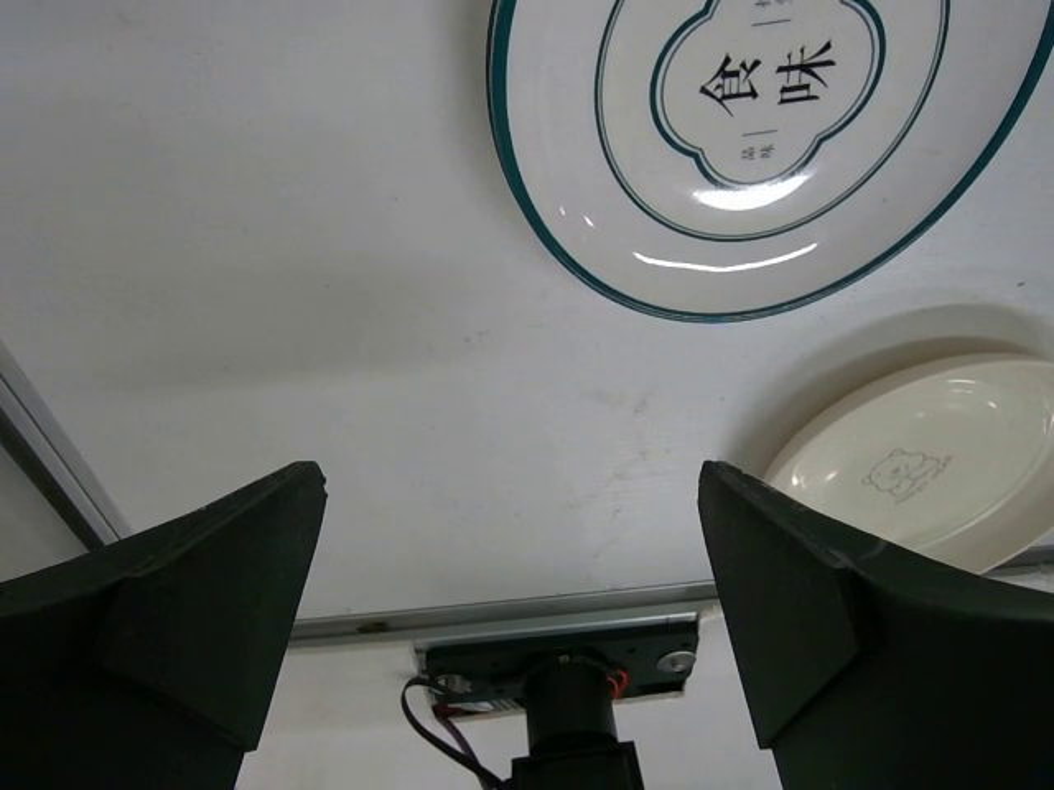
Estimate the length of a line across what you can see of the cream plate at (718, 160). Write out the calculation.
True size ~ 18.0 cm
Opposite edges: (501, 160), (987, 160)
Size in pixels = 987 - 501 = 486 px
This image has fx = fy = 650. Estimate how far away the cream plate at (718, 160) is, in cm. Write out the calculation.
Distance from the camera = focal length * true size / size in pixels = 650 * 18.0 / 486 = 24.1 cm
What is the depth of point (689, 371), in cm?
31.5
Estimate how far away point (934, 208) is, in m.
0.247
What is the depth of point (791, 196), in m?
0.252
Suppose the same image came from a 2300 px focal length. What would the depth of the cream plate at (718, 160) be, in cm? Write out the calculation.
Distance from the camera = focal length * true size / size in pixels = 2300 * 18.0 / 486 = 85.2 cm
